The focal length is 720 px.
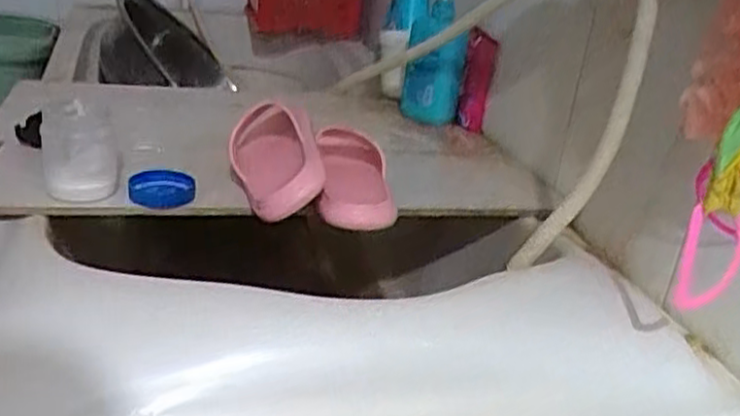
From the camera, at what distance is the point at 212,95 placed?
45.92 inches

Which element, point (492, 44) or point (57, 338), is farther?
point (492, 44)

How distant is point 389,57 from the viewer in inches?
42.85

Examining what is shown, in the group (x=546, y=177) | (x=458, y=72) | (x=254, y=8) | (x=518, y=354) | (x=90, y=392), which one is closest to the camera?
(x=90, y=392)

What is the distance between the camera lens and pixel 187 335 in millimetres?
536

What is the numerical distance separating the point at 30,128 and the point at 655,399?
72.8cm

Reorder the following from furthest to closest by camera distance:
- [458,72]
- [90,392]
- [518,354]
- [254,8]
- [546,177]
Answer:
[254,8], [458,72], [546,177], [518,354], [90,392]

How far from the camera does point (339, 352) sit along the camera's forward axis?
53.1 cm

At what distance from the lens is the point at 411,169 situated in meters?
0.996

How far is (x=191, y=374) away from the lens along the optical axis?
522 mm

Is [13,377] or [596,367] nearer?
[13,377]

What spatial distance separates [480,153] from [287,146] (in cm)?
28.1

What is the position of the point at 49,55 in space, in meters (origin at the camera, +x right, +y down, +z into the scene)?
(-0.736, -0.348, 1.655)

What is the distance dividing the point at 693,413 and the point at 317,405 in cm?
30.0

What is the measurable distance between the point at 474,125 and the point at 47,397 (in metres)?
0.762

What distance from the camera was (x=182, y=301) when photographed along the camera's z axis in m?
0.547

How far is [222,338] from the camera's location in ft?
1.762

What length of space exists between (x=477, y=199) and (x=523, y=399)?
0.446 metres

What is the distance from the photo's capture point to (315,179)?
70.0 centimetres

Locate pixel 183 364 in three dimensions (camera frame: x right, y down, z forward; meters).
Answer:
(-0.136, 0.114, 0.525)

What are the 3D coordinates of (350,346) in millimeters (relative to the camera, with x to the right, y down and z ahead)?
(-15, 102, 534)

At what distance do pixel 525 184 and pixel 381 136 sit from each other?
0.261m

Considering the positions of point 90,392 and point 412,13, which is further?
point 412,13
